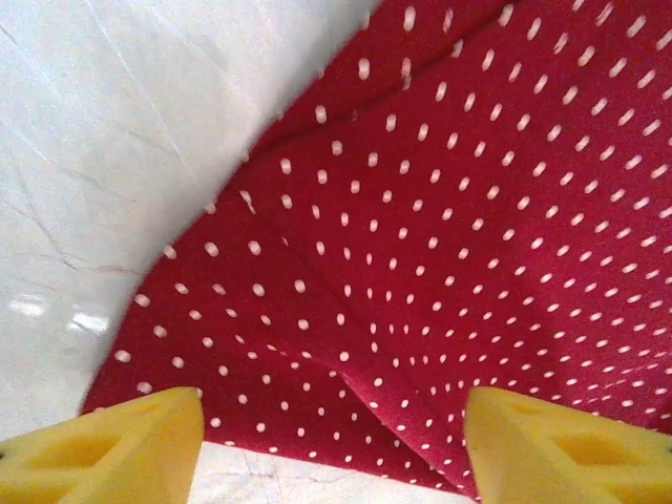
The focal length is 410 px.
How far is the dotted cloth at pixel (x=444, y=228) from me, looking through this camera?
14.6 cm
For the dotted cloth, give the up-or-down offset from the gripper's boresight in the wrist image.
1.6 cm up
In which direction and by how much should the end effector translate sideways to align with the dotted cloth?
4.0 cm right
